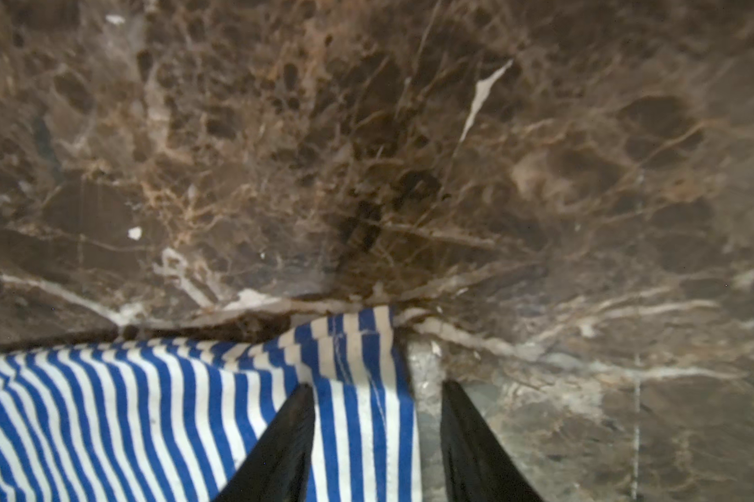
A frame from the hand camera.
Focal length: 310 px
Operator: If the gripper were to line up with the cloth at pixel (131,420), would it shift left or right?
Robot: It's left for the cloth at pixel (131,420).
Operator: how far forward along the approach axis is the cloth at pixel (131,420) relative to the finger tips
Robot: Close to 0.3 in.
